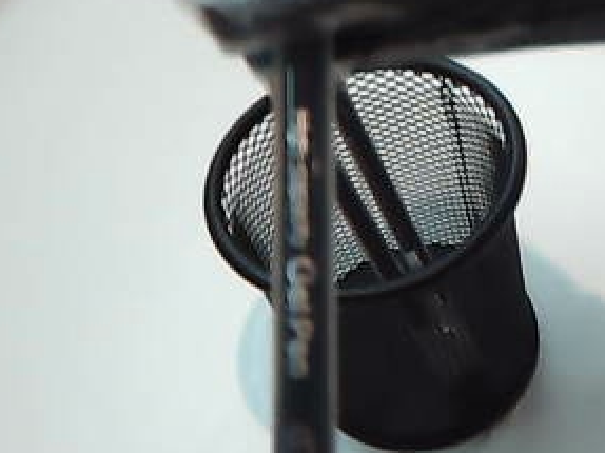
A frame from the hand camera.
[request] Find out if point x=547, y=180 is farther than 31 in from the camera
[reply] No
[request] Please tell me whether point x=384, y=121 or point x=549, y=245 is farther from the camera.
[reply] point x=549, y=245
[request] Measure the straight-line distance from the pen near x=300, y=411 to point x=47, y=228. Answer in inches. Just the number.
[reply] 12.7
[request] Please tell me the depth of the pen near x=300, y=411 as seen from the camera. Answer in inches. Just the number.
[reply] 4.7
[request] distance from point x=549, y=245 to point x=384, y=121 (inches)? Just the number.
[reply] 3.7
